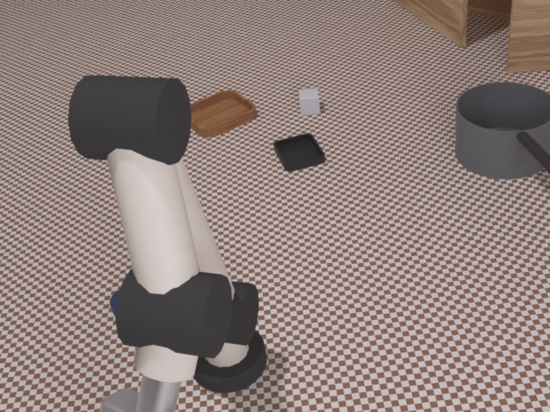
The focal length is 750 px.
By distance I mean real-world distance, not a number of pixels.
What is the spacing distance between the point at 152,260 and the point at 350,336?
1.713 feet

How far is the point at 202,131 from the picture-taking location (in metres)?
1.76

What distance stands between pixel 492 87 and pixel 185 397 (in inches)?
36.67

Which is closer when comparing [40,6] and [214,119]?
[214,119]

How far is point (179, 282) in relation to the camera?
80.8 centimetres

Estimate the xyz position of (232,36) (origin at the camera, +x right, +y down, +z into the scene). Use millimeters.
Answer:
(-124, -501, 2205)

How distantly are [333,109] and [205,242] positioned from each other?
916 mm

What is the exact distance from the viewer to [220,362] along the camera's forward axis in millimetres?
1158

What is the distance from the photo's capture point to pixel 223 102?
1.89 meters

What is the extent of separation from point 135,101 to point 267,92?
45.80 inches

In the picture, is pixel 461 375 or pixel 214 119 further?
pixel 214 119

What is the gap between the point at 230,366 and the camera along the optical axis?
116.2cm

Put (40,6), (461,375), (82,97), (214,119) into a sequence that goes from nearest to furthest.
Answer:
1. (82,97)
2. (461,375)
3. (214,119)
4. (40,6)

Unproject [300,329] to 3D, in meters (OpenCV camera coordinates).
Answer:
(0.042, 0.207, 1.255)

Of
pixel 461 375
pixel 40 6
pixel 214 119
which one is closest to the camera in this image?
pixel 461 375

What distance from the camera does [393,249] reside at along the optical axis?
4.553 feet

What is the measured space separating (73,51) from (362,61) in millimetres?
873

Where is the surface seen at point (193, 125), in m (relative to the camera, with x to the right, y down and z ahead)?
(-0.194, -0.193, 1.787)

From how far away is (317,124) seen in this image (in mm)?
1764

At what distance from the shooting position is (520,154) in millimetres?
1479

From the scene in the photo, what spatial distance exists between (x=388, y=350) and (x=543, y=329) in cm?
24.9

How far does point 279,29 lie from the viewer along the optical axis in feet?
7.23
